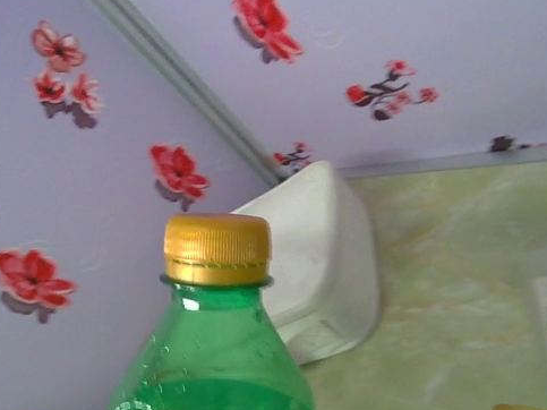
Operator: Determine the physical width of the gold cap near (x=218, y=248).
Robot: 20 millimeters.
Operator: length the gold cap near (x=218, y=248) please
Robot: 31 millimeters.
